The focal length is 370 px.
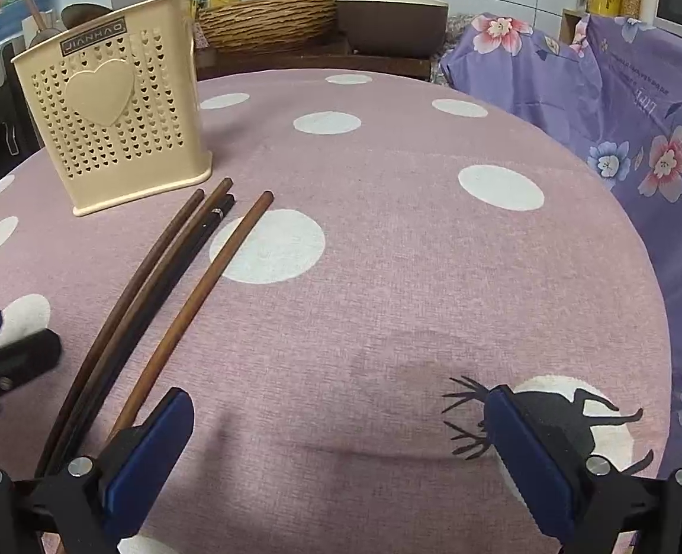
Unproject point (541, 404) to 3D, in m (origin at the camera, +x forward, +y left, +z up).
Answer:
(0.133, -0.087, -0.054)

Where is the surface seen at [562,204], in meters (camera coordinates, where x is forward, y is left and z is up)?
(0.246, -0.174, 0.058)

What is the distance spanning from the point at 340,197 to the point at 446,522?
0.672ft

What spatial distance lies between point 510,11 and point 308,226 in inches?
46.34

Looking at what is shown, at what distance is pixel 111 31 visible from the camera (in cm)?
16.6

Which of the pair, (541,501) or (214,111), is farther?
(214,111)

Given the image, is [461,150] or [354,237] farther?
[461,150]

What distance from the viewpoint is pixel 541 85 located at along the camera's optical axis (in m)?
0.58

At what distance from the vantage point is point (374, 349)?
0.521 feet

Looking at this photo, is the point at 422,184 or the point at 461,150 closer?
the point at 422,184

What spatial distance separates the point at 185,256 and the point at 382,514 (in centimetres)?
17.1

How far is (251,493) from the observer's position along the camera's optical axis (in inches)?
4.45

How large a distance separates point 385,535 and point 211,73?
87.4 centimetres

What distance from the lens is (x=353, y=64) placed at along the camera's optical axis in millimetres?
665

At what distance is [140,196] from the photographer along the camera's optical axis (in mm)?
261

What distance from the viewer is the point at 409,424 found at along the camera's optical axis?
0.436 ft

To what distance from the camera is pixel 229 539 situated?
99 mm

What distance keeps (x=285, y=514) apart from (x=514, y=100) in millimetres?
756

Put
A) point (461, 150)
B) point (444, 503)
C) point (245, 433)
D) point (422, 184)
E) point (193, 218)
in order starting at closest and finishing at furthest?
1. point (444, 503)
2. point (245, 433)
3. point (193, 218)
4. point (422, 184)
5. point (461, 150)

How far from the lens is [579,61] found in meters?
0.59

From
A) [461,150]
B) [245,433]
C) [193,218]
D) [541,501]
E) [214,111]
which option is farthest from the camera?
[214,111]

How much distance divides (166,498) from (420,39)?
2.581 feet

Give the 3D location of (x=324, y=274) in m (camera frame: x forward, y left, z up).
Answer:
(0.193, 0.009, 0.001)
